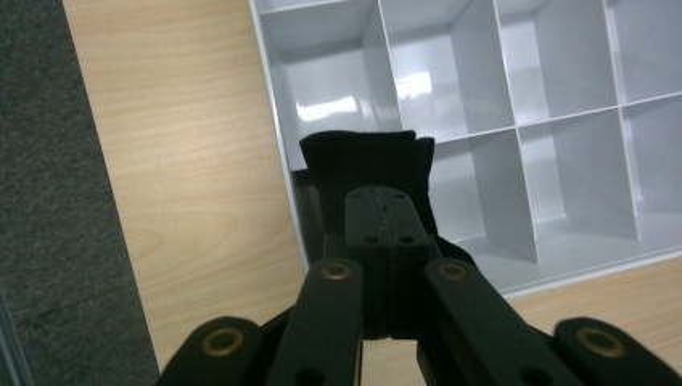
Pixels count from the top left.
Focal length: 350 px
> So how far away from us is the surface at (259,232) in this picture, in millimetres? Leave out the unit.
227
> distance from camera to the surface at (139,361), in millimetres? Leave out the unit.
862
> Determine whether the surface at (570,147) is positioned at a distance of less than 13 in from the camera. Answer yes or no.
Yes.
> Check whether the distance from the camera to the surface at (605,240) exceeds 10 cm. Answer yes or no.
Yes.
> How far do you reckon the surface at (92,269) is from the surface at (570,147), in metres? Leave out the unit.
0.984
